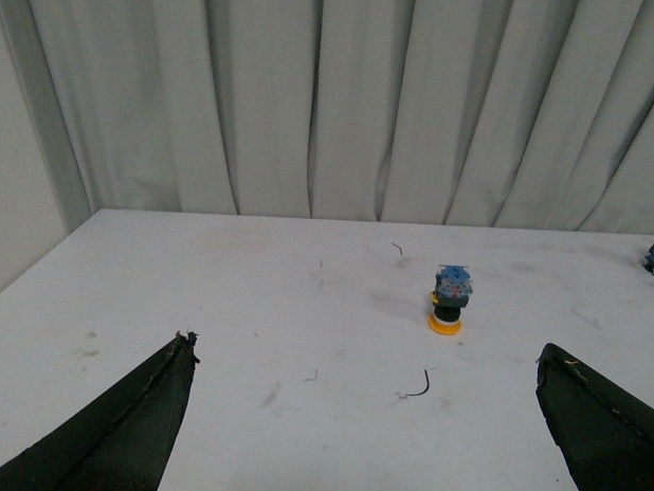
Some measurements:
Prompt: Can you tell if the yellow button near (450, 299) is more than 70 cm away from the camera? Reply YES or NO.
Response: NO

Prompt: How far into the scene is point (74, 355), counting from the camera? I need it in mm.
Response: Looking through the camera, point (74, 355) is about 433 mm away.

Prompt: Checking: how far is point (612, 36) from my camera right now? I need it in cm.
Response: From where the picture was taken, point (612, 36) is about 51.6 cm away.

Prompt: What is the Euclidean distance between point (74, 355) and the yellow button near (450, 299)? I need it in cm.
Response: Between point (74, 355) and the yellow button near (450, 299), the distance is 40.2 cm.

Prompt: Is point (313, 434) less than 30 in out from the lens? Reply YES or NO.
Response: YES

